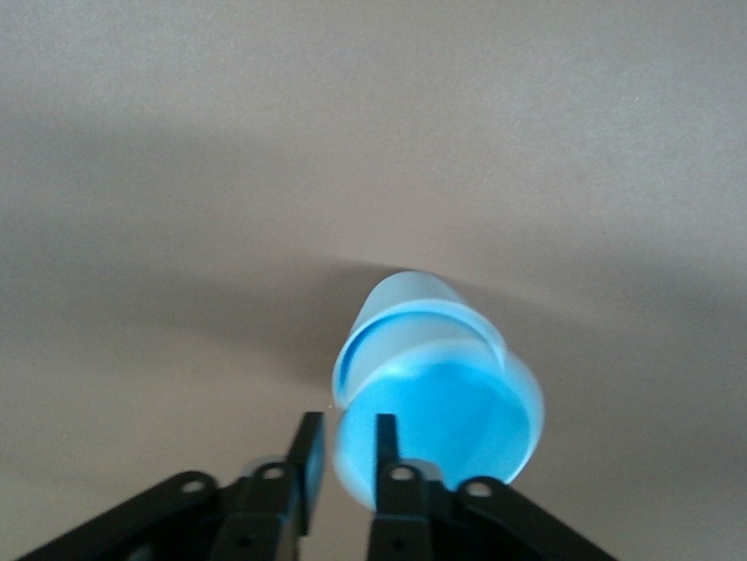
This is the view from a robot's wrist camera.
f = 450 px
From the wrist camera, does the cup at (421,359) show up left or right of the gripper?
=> right
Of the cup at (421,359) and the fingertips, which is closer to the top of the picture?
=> the cup at (421,359)
